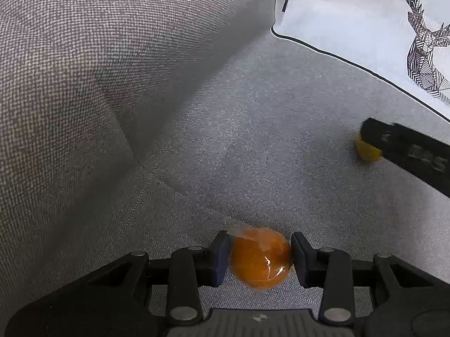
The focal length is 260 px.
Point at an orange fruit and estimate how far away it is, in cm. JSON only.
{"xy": [261, 261], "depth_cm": 13.1}
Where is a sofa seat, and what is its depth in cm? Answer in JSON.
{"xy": [206, 136], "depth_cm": 20.1}
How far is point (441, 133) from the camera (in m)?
0.260
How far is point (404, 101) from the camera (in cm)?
26.6
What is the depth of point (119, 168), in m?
0.124
